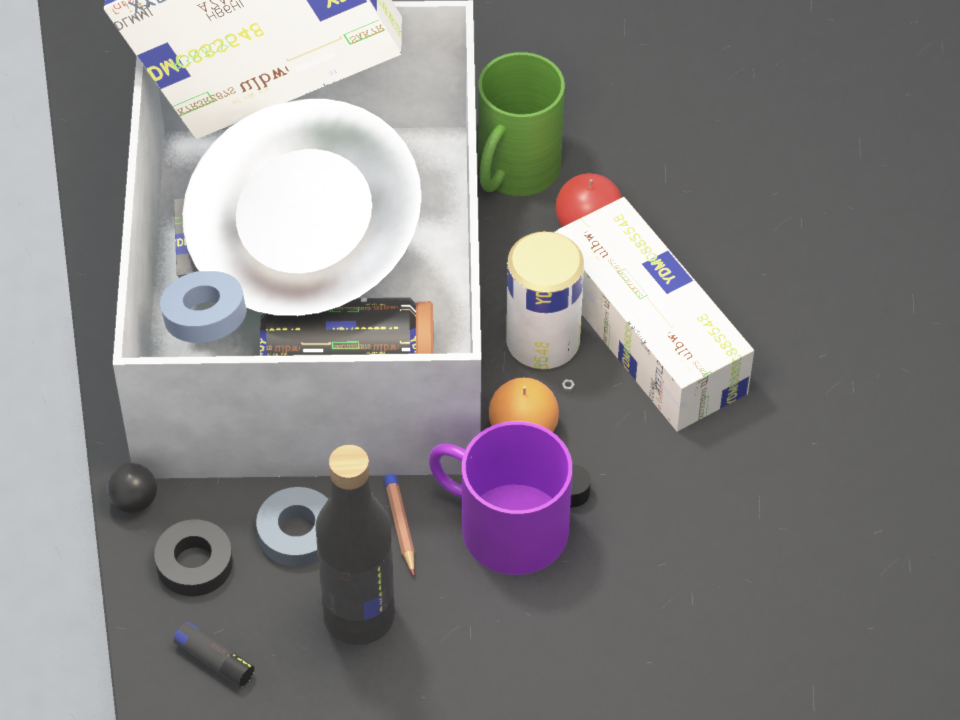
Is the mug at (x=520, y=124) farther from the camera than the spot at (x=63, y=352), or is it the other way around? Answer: the spot at (x=63, y=352)
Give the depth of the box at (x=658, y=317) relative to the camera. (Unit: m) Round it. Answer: 2.3 metres
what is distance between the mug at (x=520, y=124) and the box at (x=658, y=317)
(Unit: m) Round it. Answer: 0.2 metres
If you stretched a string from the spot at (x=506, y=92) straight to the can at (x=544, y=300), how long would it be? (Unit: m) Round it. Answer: 0.3 metres
